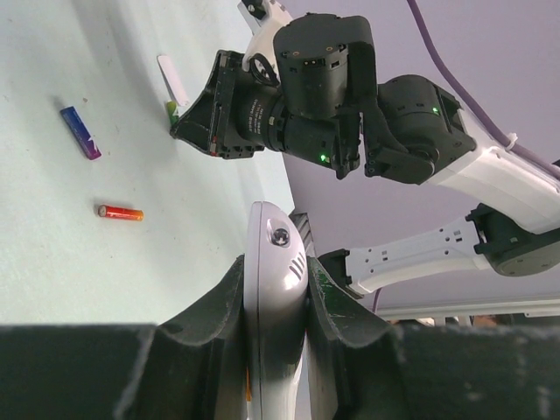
Weighing the surface at (301,31) against the surface at (216,288) for camera distance, the nearer is the surface at (216,288).
The estimated depth of the surface at (285,259) from the camera is 10.6 cm.
The real-world distance between the surface at (285,259) and the surface at (216,288) is approximately 2.3 cm.
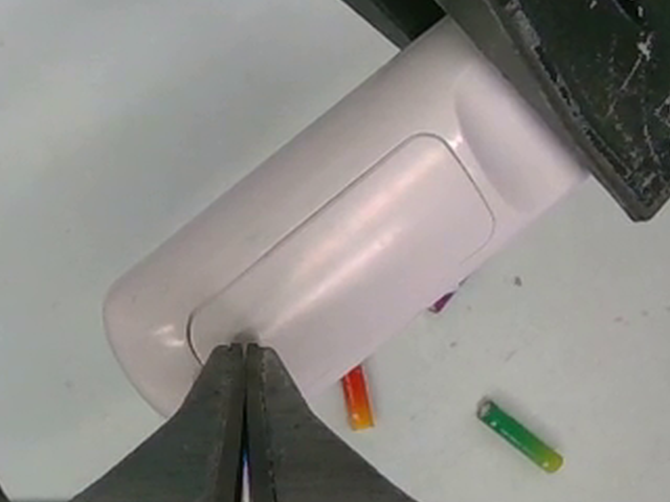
The estimated depth of the surface at (61,279) from the camera is 33.9 cm.
The real-world distance between the surface at (304,362) and the surface at (658,308) is approximately 32.1 cm.
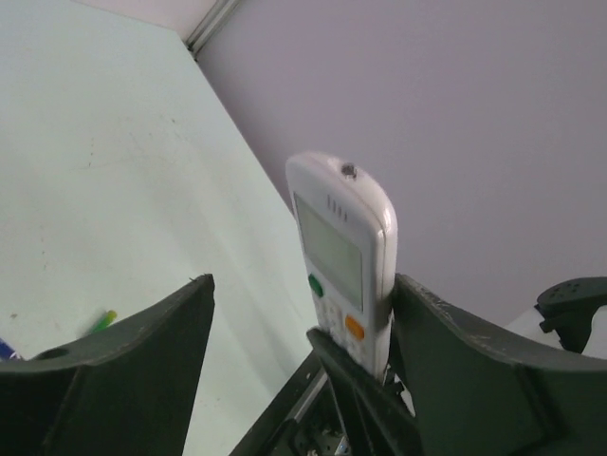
The estimated depth of the surface at (254,70) from the camera is 81.3 cm.
The real-world distance between the surface at (41,269) and the surface at (35,64) is approximately 29.5 cm.
